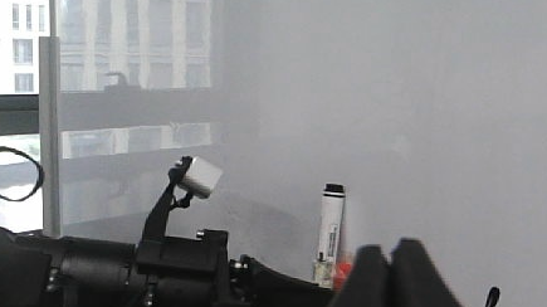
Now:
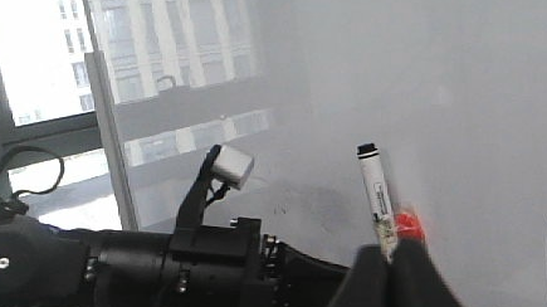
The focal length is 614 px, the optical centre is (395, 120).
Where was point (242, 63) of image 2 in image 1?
[194, 72]
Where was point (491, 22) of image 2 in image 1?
[459, 81]
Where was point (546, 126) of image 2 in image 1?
[498, 192]
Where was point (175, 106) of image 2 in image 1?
[119, 104]
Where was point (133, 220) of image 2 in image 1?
[58, 216]
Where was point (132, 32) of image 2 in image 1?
[87, 20]
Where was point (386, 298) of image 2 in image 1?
on the gripper
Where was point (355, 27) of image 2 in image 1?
[322, 59]
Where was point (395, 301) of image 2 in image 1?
on the gripper
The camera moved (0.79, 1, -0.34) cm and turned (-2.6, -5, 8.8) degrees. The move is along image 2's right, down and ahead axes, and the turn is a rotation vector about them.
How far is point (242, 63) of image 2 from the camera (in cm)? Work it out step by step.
Match in image 1: (194, 72)
Lens distortion: small
With the camera's turn undone = (194, 72) rotated by (2.6, 5, -8.8) degrees = (244, 72)
Disparity in y = 72 - 63 = 9 px, too small to triangulate
Depth ≈ 58.5 cm
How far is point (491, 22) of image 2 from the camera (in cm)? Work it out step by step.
Match in image 1: (459, 81)
Lens distortion: small
With the camera's turn undone = (459, 81) rotated by (2.6, 5, -8.8) degrees = (505, 39)
Disparity in y = 39 - 22 = 17 px
Pixels from centre = 39 - 120 = -81 px
Depth = (focal length · move down - pixels from centre · move ahead) / disparity = (614 · 1 - (-81) · (-0.34)) / 17 = (614 - 27.54) / 17 = 586.46 / 17 = 34.5 cm
